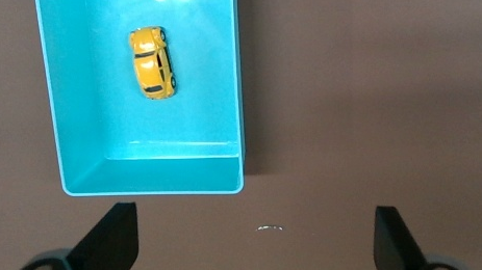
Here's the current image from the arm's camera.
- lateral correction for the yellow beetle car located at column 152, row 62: Left
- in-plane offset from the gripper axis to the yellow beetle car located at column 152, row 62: 0.17 m to the left; 0.05 m up
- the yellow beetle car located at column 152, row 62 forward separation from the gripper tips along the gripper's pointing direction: 0.41 m
